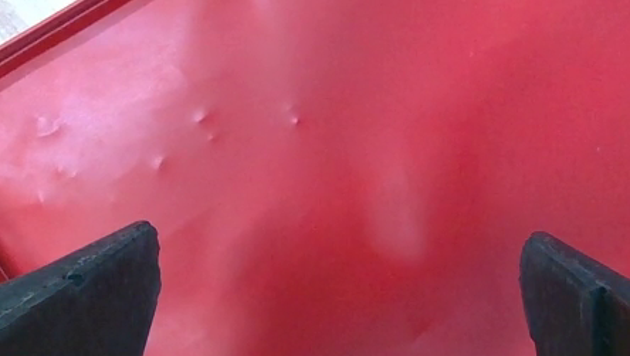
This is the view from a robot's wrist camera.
Question: For this image, determine the depth of point (297, 332).
Answer: 8.1 inches

Question: How far away does point (132, 322) sit from the point where this was shot?
Answer: 5.3 inches

Question: How far into the scene is point (71, 14), counting from the camera?
Answer: 7.7 inches

Question: How far would I have to move to get from point (132, 322) to point (71, 14) in a straight line?
Answer: 4.3 inches

Question: depth from camera for point (284, 190)
Answer: 7.9 inches

